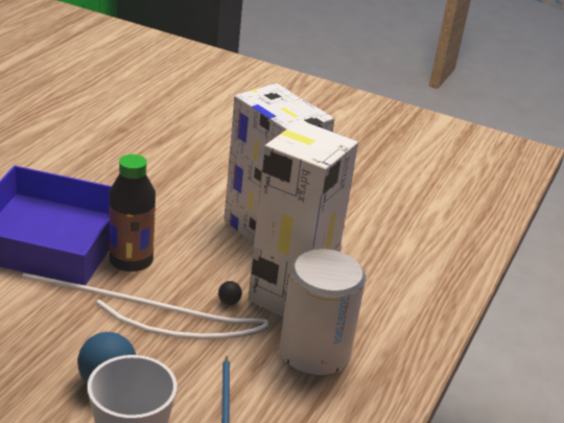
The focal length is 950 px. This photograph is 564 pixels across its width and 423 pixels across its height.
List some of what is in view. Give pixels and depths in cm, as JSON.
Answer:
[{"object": "can", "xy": [322, 311], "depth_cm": 90.5}, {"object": "ball", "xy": [230, 292], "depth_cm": 101.7}, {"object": "tray", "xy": [43, 221], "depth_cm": 112.2}]

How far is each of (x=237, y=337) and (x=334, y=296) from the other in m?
0.146

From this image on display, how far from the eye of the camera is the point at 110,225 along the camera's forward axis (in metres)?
1.046

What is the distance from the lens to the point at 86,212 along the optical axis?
1.148 m

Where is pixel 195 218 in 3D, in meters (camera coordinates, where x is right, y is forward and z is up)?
(-0.106, 1.167, -0.009)

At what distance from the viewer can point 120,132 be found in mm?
1328

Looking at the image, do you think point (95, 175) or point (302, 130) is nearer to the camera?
point (302, 130)

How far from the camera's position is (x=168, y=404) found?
30.98 inches

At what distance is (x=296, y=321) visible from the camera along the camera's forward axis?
92.6 centimetres

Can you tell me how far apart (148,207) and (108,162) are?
25.2cm

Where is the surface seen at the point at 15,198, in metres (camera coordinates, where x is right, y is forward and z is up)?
(-0.329, 1.156, 0.016)

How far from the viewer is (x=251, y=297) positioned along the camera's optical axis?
1.038 meters

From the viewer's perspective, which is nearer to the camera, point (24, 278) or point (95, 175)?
point (24, 278)

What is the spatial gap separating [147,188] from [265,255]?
149mm

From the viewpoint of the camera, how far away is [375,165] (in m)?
1.322

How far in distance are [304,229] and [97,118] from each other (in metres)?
0.513

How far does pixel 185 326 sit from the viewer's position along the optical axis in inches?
39.24
